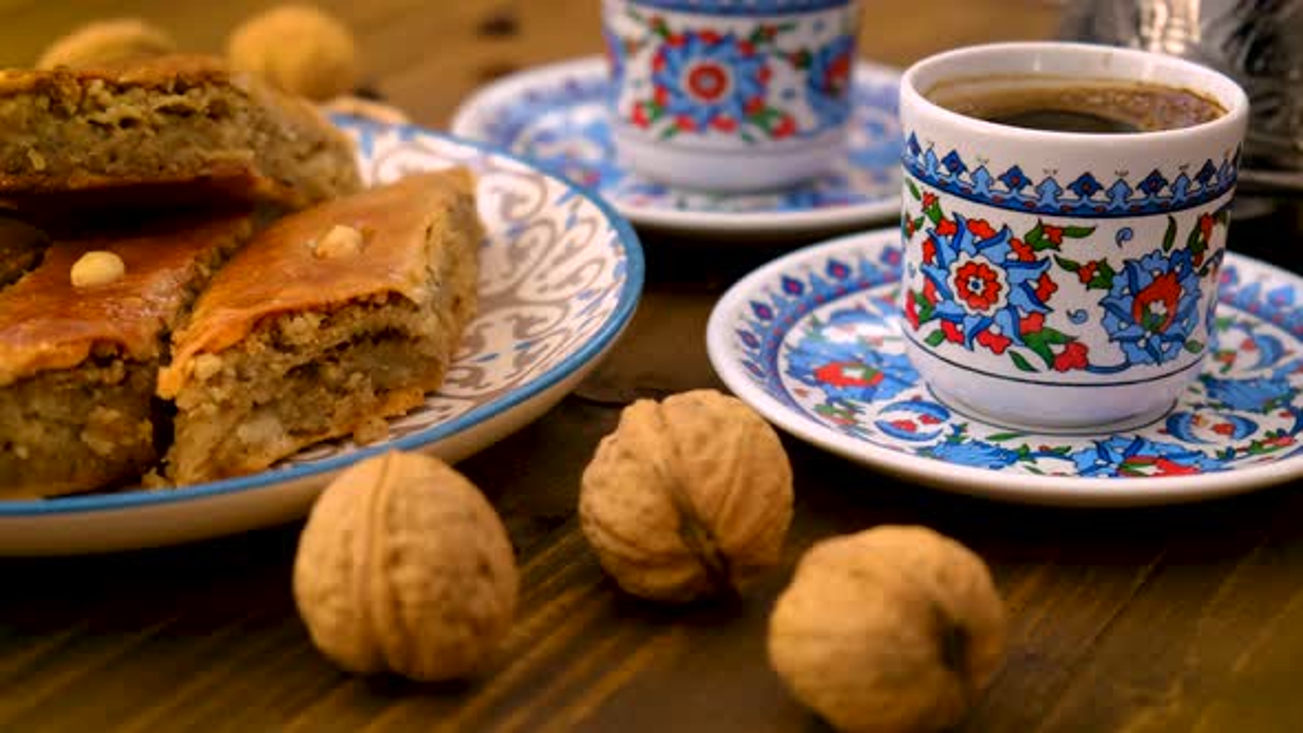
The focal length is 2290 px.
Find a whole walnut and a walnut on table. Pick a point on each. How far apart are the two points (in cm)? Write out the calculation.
Whole walnut: pixel (405, 570), depth ≈ 32.3 cm
Walnut on table: pixel (687, 497), depth ≈ 34.4 cm
Difference in the image plane ≈ 4.1 cm
Depth difference = 34.4 - 32.3 = 2.1 cm
Distance = √(difference in the image plane² + depth difference²) = √(4.1² + 2.1²) = 4.6 cm
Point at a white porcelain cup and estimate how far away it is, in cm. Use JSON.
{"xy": [1061, 241], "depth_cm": 38.0}
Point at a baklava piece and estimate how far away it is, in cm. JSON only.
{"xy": [325, 327], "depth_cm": 39.2}
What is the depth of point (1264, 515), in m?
0.374
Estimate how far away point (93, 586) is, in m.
0.362
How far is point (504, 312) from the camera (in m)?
0.440
